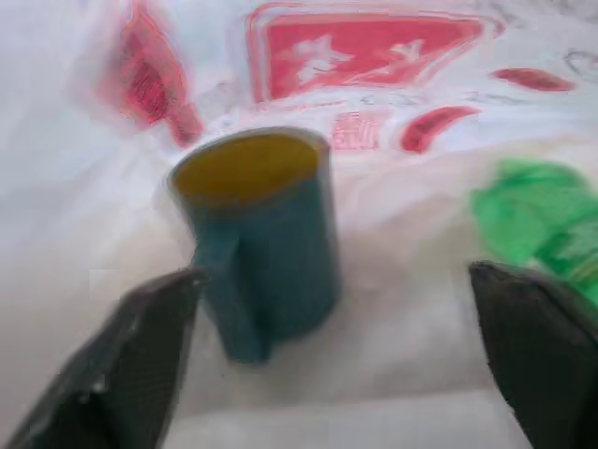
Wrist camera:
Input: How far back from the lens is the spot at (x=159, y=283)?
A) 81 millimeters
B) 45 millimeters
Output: A
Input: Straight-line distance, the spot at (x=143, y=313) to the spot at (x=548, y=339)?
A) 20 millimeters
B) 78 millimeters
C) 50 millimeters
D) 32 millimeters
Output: B
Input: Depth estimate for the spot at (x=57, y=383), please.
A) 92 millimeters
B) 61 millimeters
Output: B
